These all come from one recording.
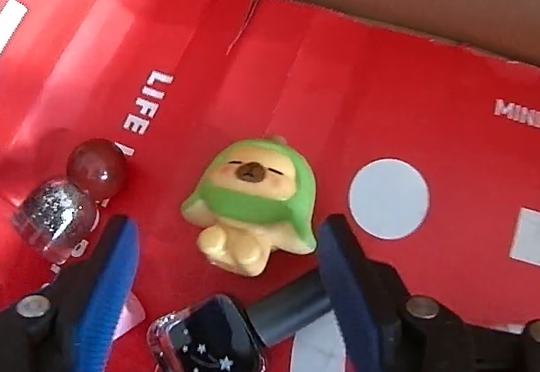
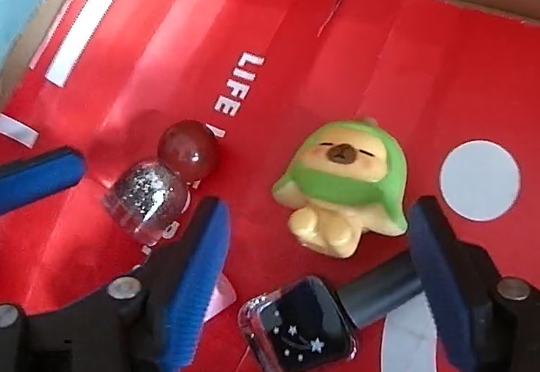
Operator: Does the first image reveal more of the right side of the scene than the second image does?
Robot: yes
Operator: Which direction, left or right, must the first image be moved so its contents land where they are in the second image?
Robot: right
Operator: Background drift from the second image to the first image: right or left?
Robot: left
